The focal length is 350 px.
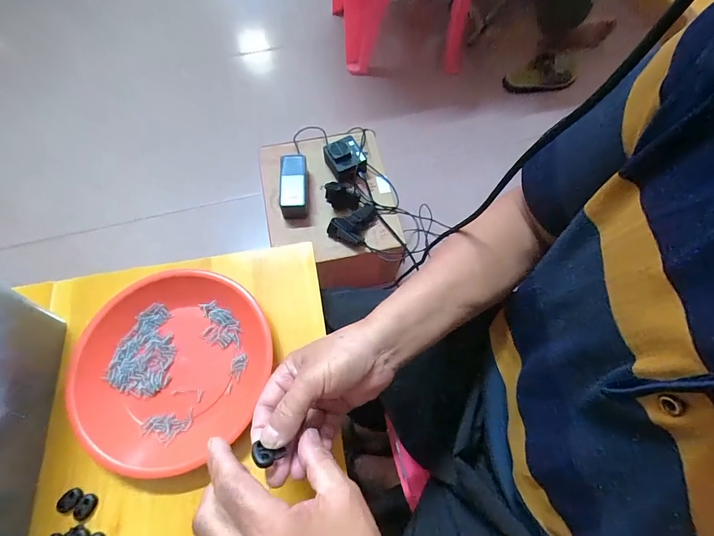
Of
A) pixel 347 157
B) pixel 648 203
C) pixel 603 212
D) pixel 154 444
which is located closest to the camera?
pixel 648 203

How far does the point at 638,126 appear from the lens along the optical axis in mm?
223

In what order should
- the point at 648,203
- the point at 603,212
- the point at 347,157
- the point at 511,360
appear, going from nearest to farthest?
1. the point at 648,203
2. the point at 603,212
3. the point at 511,360
4. the point at 347,157

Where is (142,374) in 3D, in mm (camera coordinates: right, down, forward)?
(-222, 110, 366)

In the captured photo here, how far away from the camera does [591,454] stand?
255 millimetres

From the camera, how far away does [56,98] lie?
3.031 ft

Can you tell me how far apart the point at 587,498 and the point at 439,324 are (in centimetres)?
16.8

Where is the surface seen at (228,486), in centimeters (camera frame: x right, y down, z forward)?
(-8.0, 13.6, 22.0)

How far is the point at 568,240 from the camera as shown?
0.952 ft

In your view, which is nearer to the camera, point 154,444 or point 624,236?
point 624,236

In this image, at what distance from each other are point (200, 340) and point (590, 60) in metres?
1.489

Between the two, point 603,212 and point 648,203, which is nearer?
point 648,203

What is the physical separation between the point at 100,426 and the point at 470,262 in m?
0.394

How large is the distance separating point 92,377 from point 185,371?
0.289ft

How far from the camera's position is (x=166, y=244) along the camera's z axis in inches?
44.16

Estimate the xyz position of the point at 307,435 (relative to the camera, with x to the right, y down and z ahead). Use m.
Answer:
(-0.039, 0.132, 0.278)

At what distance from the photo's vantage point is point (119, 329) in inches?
14.85

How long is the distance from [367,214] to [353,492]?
562mm

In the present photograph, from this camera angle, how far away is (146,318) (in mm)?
385

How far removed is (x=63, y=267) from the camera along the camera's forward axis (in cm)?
104.2

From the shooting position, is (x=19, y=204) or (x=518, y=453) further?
(x=19, y=204)

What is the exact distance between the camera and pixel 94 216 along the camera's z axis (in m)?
1.008

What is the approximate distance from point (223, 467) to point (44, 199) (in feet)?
3.593
